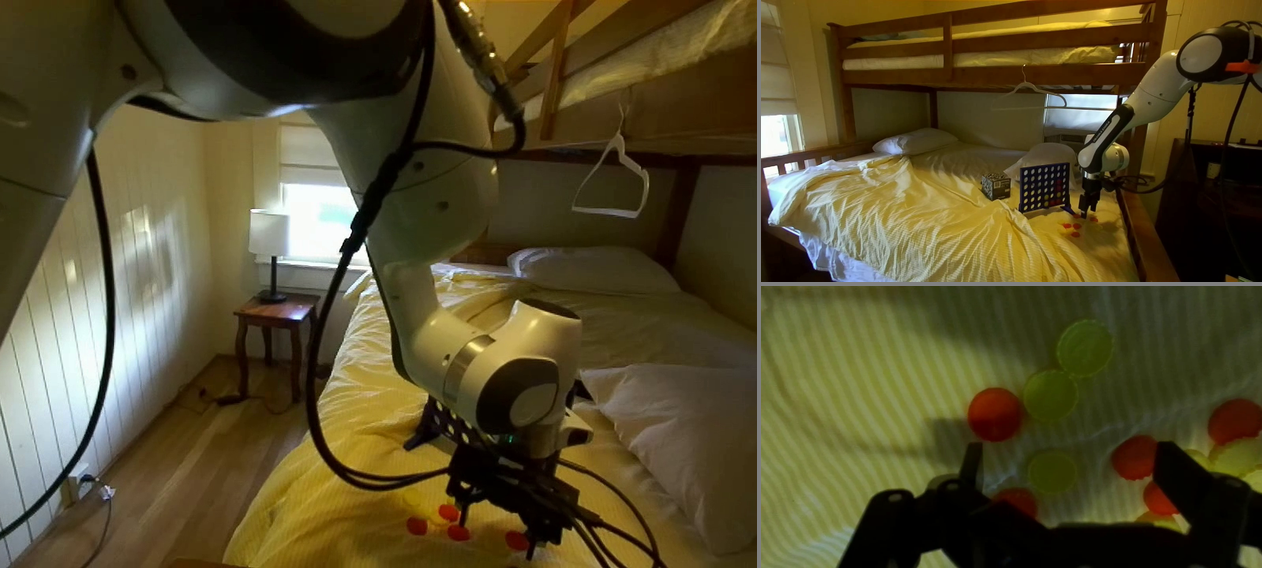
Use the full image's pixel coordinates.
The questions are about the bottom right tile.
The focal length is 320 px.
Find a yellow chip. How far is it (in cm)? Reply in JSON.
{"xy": [1053, 471], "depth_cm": 20.3}
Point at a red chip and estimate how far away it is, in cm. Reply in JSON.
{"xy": [1135, 457], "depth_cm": 20.1}
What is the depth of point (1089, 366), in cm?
17.4
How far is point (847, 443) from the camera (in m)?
0.19
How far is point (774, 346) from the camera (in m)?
0.17
